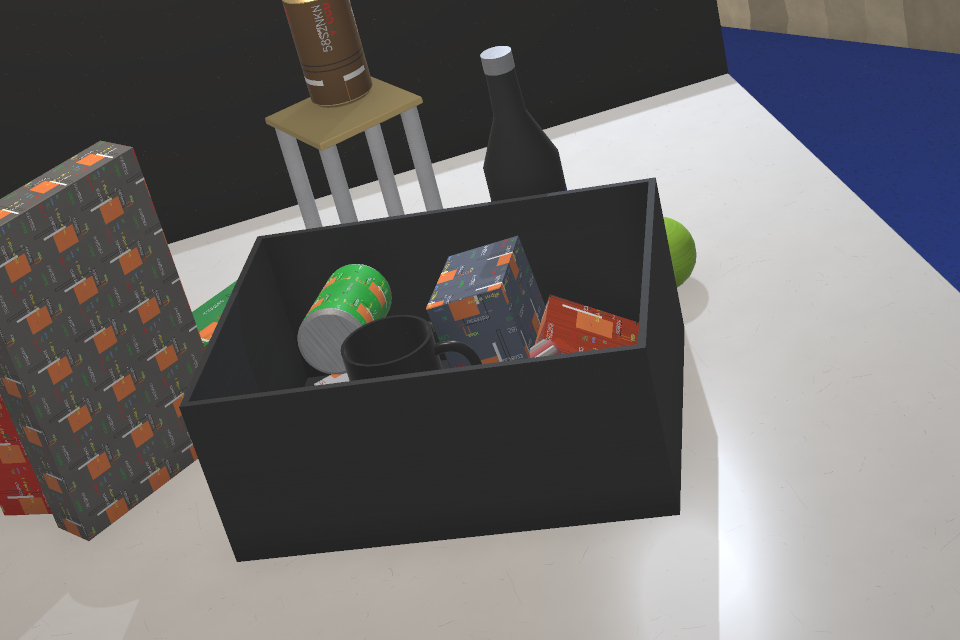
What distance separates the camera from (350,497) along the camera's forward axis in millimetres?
1496

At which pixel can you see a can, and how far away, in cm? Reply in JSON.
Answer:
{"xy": [342, 314], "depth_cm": 156.7}

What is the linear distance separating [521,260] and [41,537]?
20.90 inches

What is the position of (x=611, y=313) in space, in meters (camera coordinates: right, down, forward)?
(0.130, -0.006, 1.712)

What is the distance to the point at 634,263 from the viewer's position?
5.510 ft

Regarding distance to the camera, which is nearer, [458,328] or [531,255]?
[458,328]

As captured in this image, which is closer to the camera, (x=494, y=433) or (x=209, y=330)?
(x=494, y=433)

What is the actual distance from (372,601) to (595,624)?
20.2 centimetres

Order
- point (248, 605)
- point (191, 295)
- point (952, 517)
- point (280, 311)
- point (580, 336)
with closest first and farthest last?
point (952, 517) < point (248, 605) < point (580, 336) < point (280, 311) < point (191, 295)

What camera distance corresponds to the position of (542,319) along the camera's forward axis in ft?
5.451

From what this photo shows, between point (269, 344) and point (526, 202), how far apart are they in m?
0.288

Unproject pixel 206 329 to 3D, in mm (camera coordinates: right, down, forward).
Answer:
(-282, 10, 1786)

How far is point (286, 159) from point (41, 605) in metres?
0.534

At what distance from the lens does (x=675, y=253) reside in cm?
174.4

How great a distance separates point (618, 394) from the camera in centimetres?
140.9

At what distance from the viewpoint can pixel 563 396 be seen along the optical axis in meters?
1.416

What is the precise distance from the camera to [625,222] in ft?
5.436

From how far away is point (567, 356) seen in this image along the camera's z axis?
4.583ft
